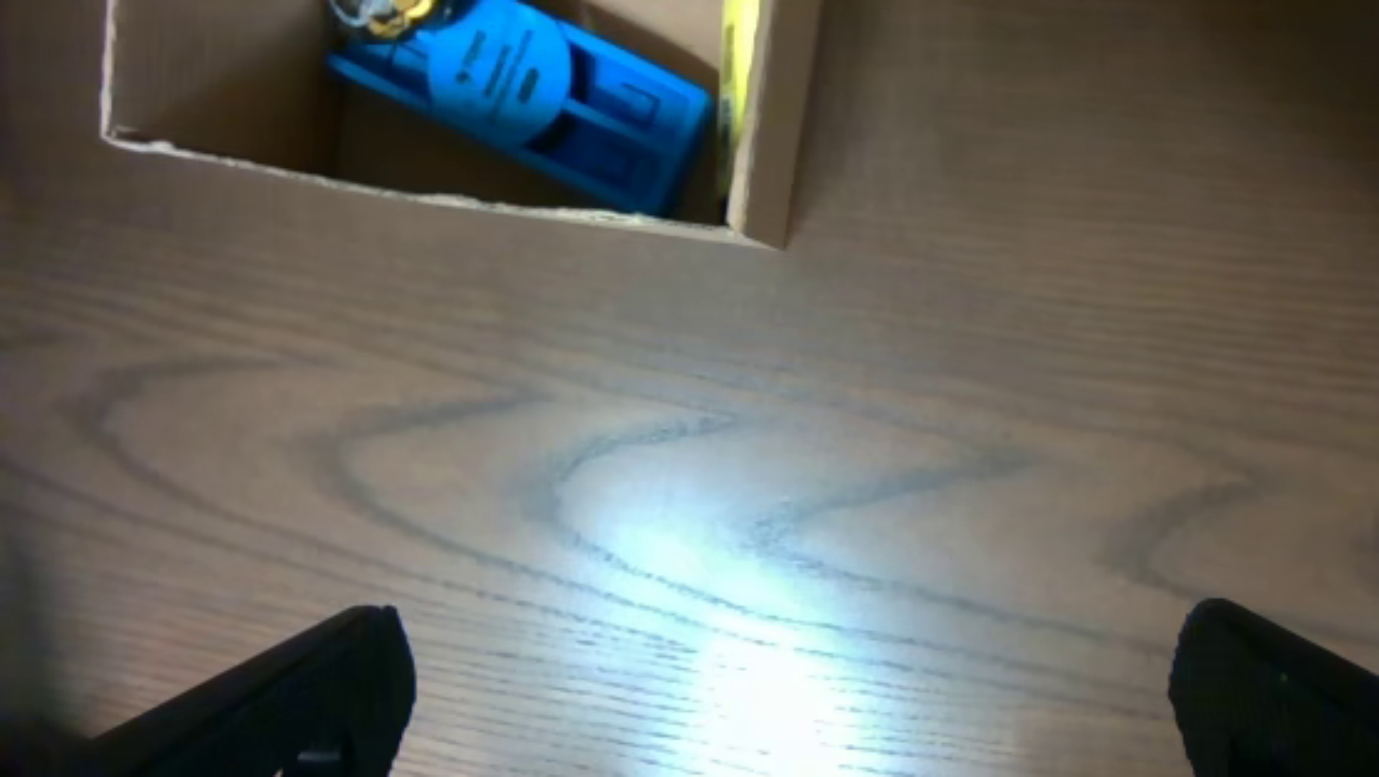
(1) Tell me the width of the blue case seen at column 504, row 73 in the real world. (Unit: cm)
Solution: roughly 4.9 cm
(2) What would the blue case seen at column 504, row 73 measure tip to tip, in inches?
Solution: roughly 4.3 in
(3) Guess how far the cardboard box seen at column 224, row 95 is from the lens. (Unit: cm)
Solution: roughly 26.4 cm
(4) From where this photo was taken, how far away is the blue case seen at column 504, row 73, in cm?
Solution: roughly 28.6 cm
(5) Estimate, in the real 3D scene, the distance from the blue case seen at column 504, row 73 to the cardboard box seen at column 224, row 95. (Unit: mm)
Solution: roughly 90 mm
